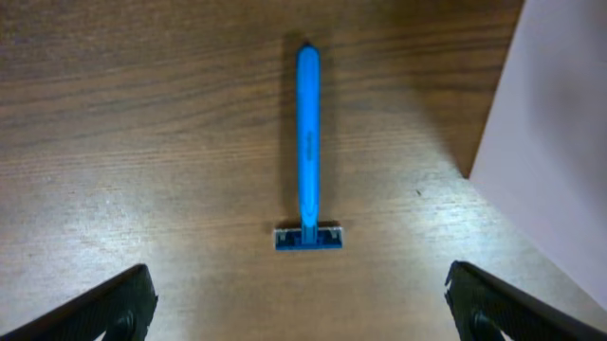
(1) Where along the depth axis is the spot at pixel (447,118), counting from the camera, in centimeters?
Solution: Around 16.2 cm
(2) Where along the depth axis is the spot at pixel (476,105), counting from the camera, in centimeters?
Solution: Around 15.9 cm
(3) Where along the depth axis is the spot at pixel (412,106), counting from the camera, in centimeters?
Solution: Around 15.8 cm
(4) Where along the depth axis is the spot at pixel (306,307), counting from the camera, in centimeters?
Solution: Around 22.0 cm
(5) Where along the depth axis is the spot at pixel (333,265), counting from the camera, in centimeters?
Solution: Around 20.4 cm
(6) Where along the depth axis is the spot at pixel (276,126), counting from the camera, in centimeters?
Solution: Around 16.0 cm
